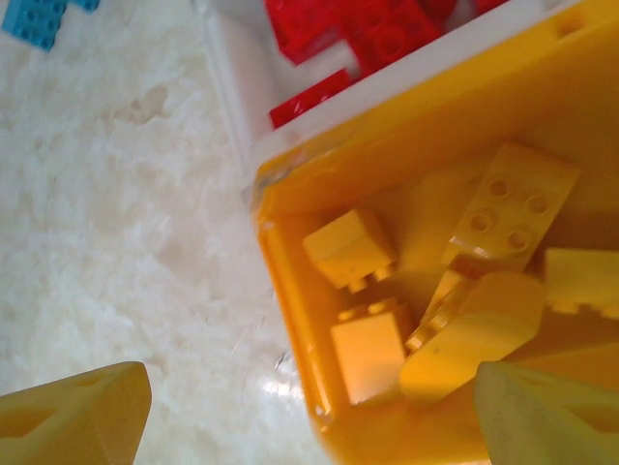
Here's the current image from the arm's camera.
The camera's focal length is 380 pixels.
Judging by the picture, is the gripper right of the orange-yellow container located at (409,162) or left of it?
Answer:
left
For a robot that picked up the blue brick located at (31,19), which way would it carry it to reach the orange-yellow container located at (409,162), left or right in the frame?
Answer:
right
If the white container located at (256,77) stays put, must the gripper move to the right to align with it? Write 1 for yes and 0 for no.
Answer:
0
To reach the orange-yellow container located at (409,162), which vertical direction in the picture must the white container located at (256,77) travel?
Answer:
down
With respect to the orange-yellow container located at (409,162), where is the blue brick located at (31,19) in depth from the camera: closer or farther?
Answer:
farther
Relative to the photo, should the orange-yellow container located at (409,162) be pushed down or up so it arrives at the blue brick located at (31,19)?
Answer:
up
